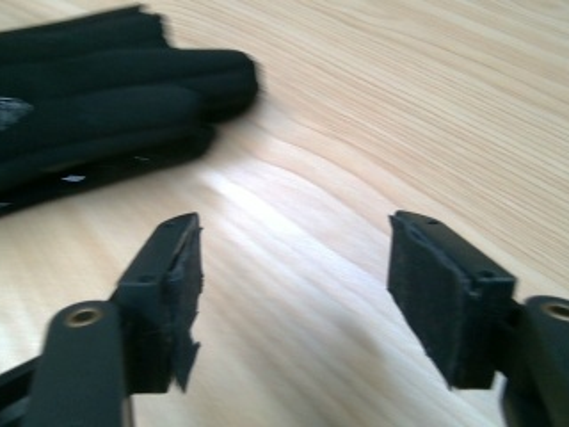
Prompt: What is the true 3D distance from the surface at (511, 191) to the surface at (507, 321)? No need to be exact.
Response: around 98 millimetres

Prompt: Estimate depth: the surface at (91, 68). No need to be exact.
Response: around 152 millimetres

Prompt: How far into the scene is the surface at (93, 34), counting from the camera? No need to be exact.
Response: around 160 millimetres

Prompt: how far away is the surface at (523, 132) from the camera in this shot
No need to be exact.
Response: around 169 millimetres

